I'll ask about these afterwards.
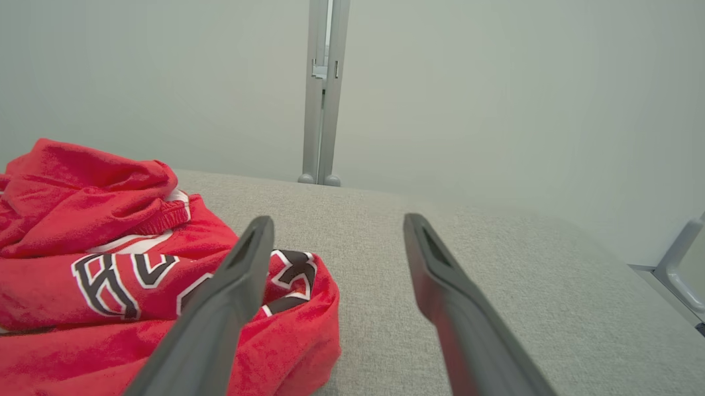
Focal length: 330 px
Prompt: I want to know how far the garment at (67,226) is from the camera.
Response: 20.9 cm.

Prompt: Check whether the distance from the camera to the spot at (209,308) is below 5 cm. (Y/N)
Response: N.

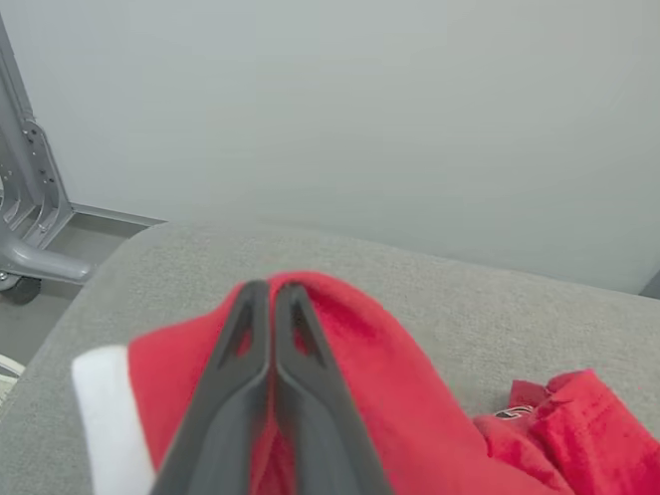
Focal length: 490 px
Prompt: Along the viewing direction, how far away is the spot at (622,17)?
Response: 52.1 cm.

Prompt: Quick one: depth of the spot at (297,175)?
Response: 69.5 cm.

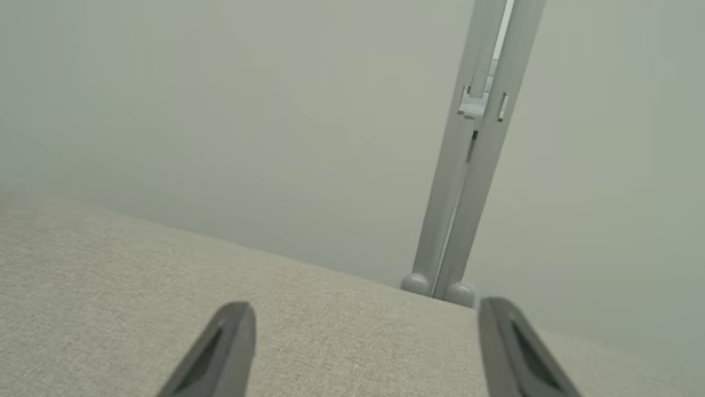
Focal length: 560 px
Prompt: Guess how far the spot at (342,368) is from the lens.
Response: 33.8 cm.

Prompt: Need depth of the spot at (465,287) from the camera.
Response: 79.0 cm.

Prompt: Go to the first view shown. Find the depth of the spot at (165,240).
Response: 24.5 cm.

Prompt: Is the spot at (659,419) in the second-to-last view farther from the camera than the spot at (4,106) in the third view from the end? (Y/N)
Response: N.

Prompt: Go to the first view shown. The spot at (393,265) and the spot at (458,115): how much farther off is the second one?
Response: 41.4 cm.

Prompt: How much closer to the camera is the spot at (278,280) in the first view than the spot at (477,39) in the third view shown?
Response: 49.7 cm.

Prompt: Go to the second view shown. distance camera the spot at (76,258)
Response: 72.9 cm.

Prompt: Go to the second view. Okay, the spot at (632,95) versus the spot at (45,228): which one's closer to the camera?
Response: The spot at (632,95).

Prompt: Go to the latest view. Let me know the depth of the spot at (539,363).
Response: 8.7 cm.

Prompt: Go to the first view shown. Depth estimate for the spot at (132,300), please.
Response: 17.7 cm.

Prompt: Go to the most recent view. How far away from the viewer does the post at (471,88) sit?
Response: 71.1 cm.

